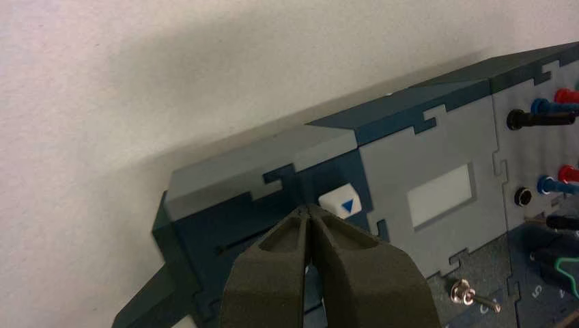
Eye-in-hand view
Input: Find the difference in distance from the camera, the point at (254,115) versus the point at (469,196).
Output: 3.3 centimetres
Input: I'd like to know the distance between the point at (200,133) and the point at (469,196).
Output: 18.7 centimetres
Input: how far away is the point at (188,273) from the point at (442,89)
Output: 18.4 centimetres
